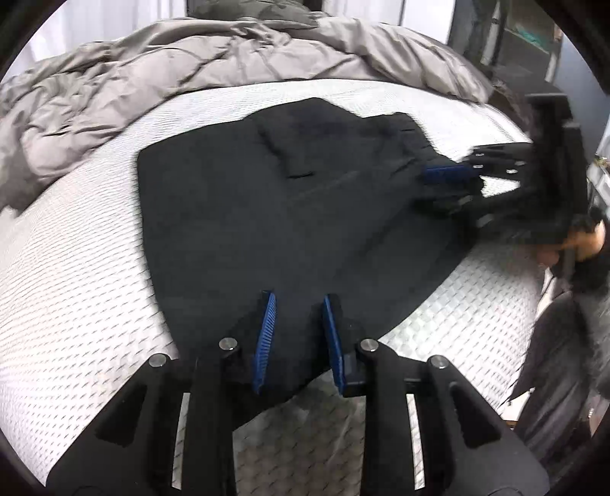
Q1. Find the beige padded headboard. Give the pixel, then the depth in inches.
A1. no beige padded headboard in this image

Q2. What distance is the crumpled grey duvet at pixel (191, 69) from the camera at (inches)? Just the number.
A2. 15.2

